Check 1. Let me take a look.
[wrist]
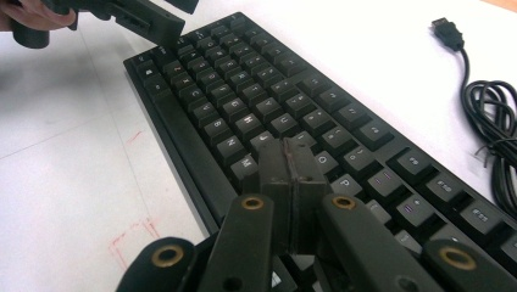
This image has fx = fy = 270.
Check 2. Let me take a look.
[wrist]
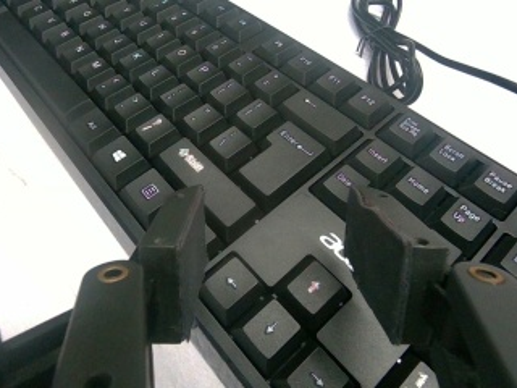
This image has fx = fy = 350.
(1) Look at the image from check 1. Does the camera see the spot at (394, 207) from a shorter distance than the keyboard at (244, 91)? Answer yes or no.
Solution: Yes
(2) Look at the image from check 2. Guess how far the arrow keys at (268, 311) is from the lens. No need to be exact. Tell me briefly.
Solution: It's 11 cm away.
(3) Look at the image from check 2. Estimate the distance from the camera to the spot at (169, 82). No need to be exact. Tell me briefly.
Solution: About 17 cm.
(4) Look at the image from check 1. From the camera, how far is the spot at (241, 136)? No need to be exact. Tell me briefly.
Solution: About 17 cm.
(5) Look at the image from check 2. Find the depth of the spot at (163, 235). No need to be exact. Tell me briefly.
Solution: It's roughly 8 cm from the lens.
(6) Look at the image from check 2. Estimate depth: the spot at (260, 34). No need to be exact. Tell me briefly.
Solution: 19 cm or so.
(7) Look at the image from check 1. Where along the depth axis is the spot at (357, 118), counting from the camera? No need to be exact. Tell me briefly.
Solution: 17 cm.
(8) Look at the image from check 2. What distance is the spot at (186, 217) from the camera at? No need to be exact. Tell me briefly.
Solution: 8 cm.
